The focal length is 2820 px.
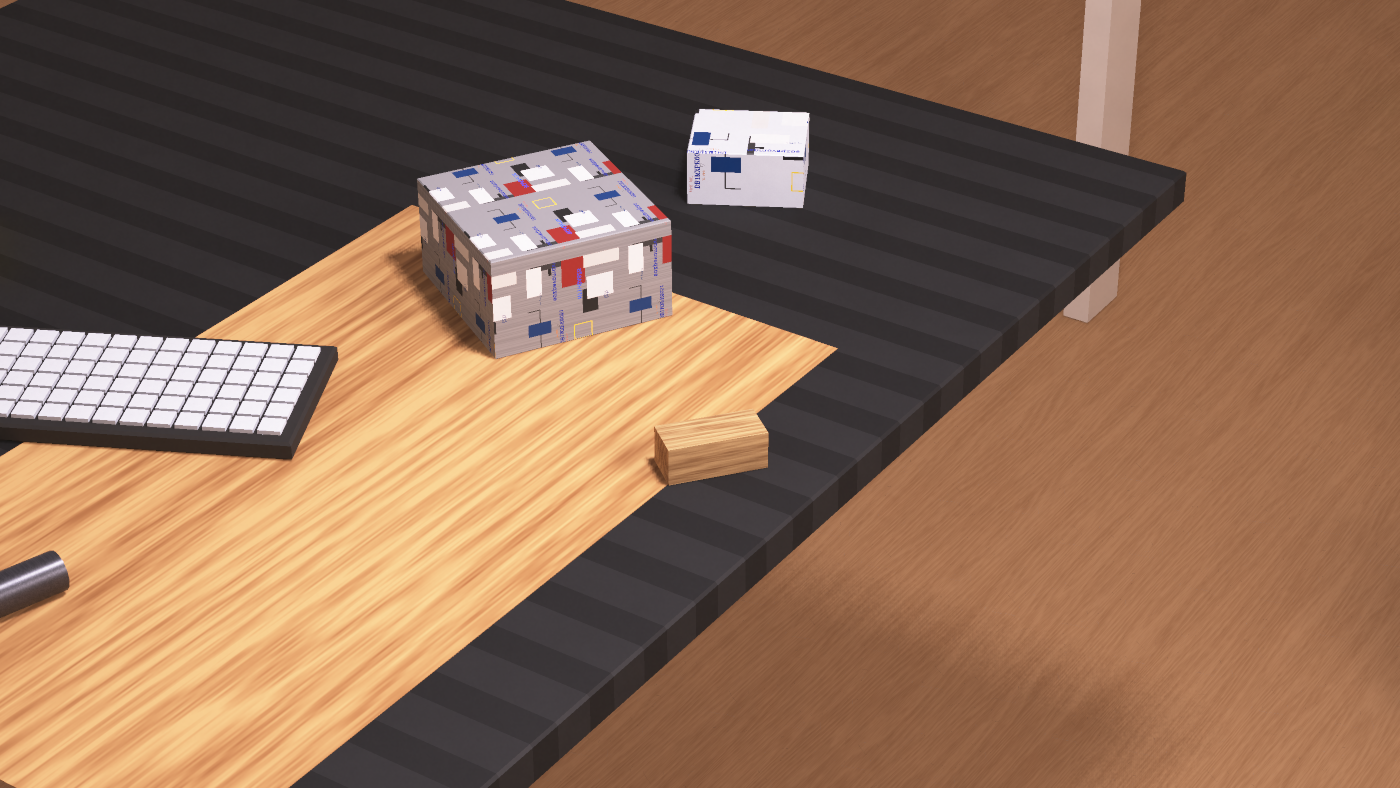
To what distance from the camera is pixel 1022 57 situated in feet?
14.638

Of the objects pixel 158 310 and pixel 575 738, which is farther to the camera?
pixel 158 310

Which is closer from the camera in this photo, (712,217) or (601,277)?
(601,277)

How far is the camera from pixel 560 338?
6.615 feet

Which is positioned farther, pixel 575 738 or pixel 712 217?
pixel 712 217

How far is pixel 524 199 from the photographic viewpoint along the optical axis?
6.685 ft

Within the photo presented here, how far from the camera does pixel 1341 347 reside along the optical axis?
3.697 m

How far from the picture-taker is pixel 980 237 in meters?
2.150

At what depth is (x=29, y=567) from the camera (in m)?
1.741

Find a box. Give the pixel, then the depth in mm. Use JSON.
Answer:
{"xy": [748, 158], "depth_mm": 2173}

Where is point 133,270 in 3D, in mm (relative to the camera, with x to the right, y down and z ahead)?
(-424, -92, 2115)

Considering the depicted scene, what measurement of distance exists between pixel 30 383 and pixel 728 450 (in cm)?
48.9

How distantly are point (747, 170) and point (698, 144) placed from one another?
4.4 centimetres

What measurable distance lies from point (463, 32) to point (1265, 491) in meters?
1.363

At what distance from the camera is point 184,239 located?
215.5 centimetres

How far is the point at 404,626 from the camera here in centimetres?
173.1

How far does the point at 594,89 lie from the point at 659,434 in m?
0.587

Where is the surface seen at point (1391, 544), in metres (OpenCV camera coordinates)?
(0.811, 0.177, 3.314)
